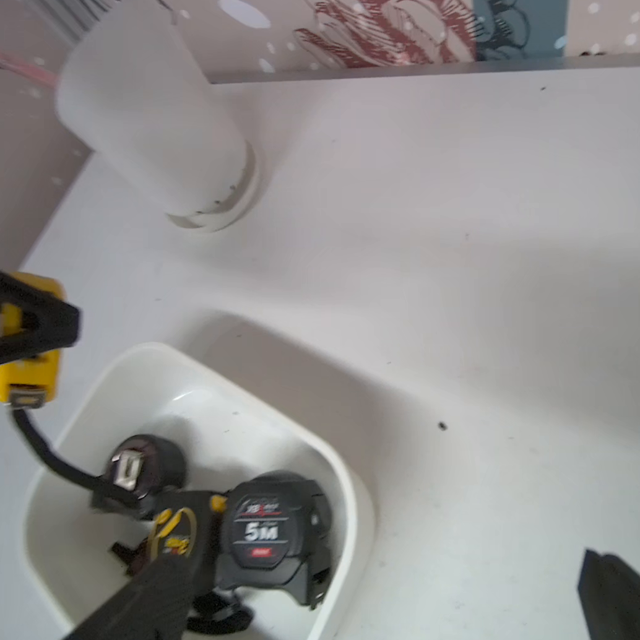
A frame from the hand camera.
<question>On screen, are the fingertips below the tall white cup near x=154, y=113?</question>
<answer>yes</answer>
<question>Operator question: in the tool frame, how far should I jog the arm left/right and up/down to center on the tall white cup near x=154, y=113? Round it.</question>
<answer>left: 18 centimetres, up: 9 centimetres</answer>
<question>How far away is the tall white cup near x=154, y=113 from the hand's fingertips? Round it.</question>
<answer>36 centimetres</answer>
